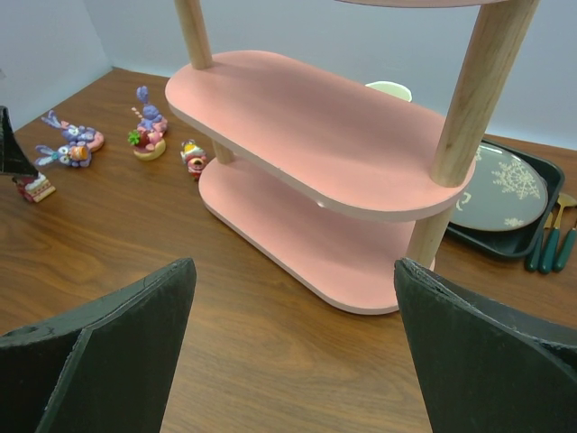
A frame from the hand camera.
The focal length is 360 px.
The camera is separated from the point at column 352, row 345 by 41.3 centimeters.
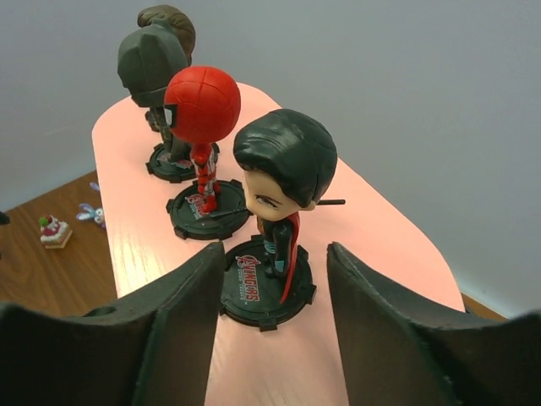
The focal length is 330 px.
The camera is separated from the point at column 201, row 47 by 80.3 centimeters.
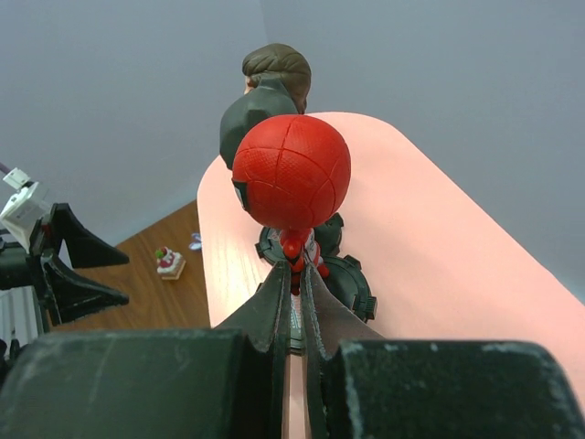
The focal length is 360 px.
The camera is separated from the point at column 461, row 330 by 17.3 centimeters.
